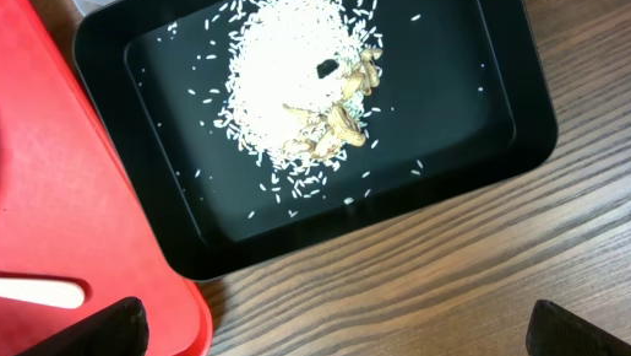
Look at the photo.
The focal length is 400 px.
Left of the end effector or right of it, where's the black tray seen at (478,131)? Right.
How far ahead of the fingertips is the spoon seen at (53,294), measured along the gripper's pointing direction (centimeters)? Approx. 17.0cm.
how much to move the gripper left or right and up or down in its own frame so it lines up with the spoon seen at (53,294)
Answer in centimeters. Move the gripper 22.6cm to the left and 14.6cm down.
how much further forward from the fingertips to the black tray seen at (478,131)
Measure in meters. Around 0.197m to go.
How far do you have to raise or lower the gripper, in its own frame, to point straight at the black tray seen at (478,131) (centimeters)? The gripper should go 2.0cm down.
